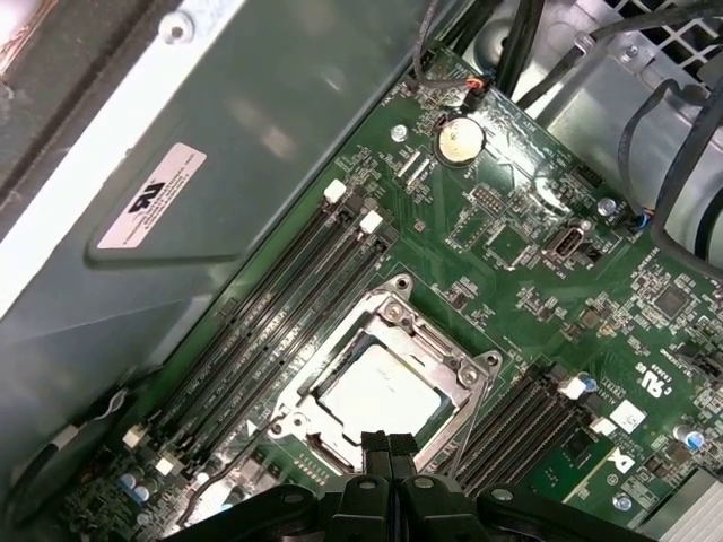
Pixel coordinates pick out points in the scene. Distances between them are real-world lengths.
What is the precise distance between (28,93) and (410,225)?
163 millimetres

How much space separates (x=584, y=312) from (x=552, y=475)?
0.077 meters

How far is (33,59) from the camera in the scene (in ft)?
0.201

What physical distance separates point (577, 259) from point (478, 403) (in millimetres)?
81

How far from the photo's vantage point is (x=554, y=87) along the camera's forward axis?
21.7cm

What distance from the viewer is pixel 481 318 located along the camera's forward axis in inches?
8.28

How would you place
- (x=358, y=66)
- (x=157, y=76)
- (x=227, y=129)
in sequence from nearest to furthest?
(x=157, y=76)
(x=227, y=129)
(x=358, y=66)

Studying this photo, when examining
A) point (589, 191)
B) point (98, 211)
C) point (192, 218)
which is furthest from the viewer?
point (589, 191)

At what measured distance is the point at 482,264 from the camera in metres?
0.209

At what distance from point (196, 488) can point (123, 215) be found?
176mm

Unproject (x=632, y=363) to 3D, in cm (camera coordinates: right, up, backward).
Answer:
(12.7, -4.1, -20.8)

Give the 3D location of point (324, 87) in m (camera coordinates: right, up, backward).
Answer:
(-0.012, 0.062, -0.145)

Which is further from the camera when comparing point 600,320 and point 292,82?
point 600,320

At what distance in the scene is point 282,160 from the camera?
0.533ft

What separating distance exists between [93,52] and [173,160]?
0.038 meters

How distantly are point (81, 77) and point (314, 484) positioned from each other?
205 mm

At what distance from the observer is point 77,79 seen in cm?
6.2

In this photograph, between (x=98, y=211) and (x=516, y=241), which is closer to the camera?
(x=98, y=211)

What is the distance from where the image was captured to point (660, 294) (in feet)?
0.674

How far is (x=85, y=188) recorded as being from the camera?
0.212 ft

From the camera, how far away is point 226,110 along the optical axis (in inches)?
4.04

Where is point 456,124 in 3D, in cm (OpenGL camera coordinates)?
(4.3, 6.8, -20.0)

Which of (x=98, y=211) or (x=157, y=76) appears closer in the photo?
(x=157, y=76)
